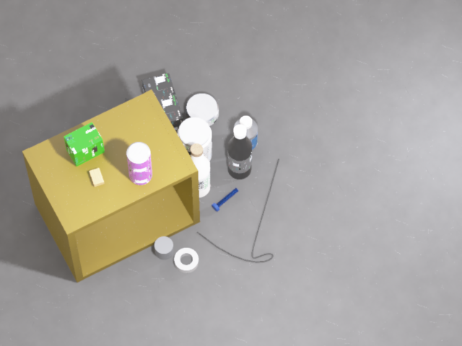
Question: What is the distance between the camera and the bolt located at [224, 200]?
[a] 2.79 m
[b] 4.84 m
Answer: b

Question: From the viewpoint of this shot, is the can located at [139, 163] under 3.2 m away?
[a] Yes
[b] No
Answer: b

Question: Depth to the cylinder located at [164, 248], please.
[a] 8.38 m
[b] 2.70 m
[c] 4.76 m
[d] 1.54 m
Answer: c

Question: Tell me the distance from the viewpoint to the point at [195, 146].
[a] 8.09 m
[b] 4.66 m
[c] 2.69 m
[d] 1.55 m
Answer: b

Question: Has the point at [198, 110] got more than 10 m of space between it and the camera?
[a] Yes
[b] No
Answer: b

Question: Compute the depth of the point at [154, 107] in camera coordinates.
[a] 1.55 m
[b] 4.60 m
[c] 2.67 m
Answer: b

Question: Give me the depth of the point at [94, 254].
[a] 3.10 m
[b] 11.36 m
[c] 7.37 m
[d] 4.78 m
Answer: d

